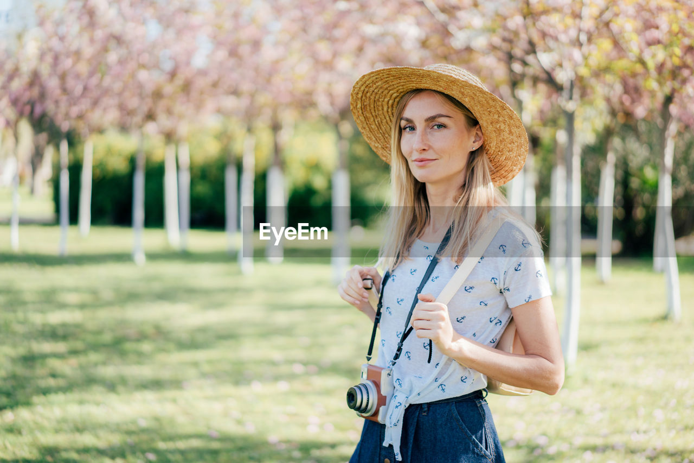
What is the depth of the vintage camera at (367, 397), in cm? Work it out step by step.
Opposite edges: (378, 366), (364, 418)
True size ≈ 15.7 cm
Size in pixels = √((378 - 364)² + (418 - 366)²) = 54 px
Focal length ≈ 590 px
Depth = focal length × true size / size in pixels = 590 × 15.7 / 54 = 171.5 cm
